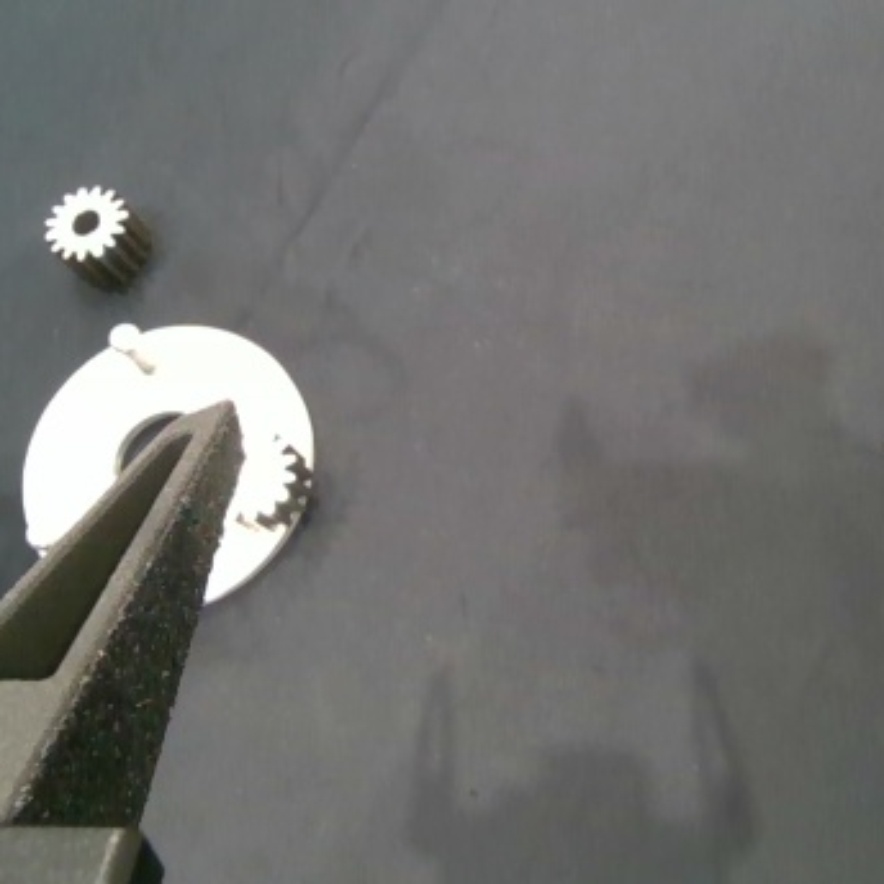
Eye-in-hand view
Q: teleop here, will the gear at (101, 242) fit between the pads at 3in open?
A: Yes.
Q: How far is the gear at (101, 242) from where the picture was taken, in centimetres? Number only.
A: 41.2
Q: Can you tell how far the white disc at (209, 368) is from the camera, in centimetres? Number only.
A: 40.0
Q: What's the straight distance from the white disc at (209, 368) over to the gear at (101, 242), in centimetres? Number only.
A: 8.7
